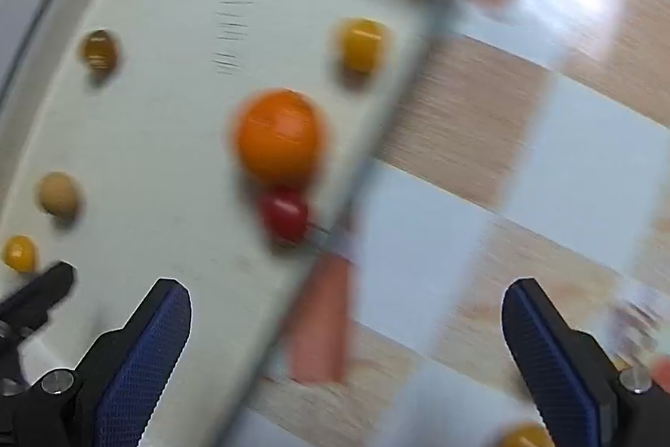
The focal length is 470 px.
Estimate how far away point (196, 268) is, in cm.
20.6
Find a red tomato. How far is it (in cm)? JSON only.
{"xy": [282, 208], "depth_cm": 18.2}
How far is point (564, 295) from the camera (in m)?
0.170
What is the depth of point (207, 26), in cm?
22.1
